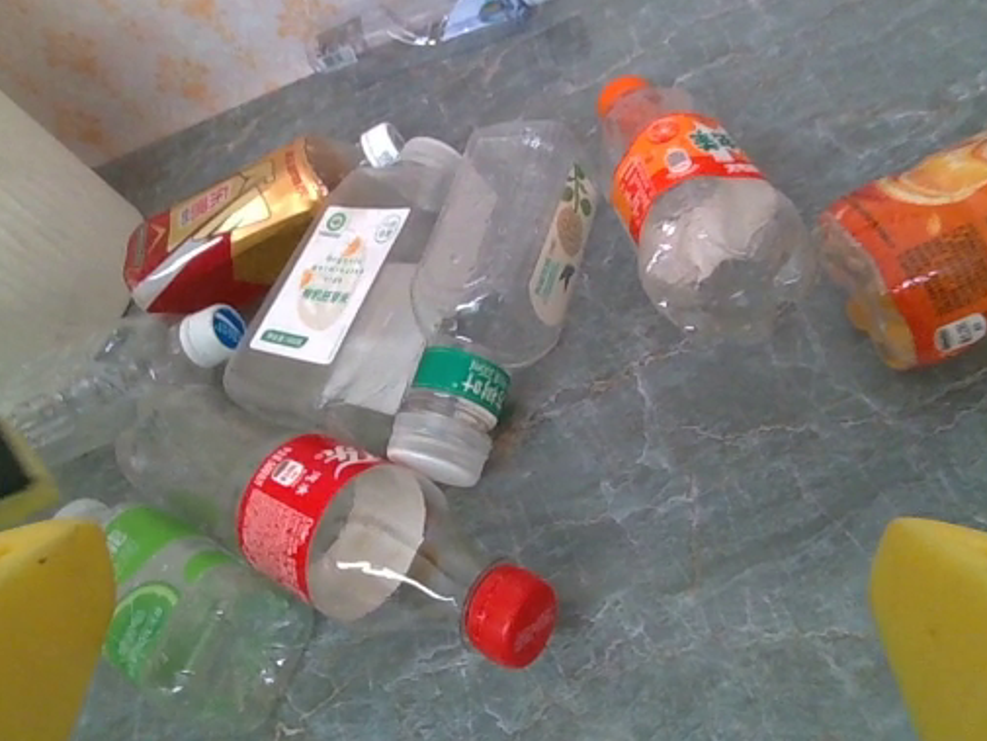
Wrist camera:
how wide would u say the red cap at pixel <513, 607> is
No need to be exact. 3 cm
